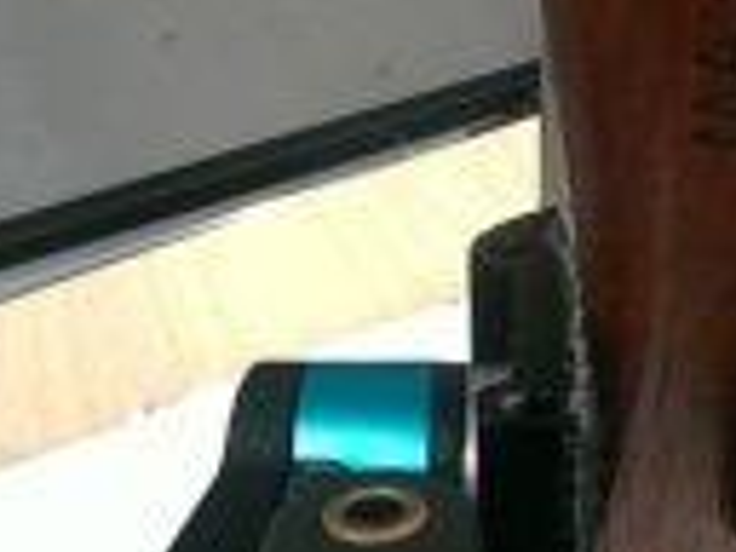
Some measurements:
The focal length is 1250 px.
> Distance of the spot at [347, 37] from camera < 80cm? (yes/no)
no
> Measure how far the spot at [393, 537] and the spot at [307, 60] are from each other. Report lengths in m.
about 1.605m
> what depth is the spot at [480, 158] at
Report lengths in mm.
about 595mm
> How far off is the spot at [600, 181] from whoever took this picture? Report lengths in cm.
about 7.9cm
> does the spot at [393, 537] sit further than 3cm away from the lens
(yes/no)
yes
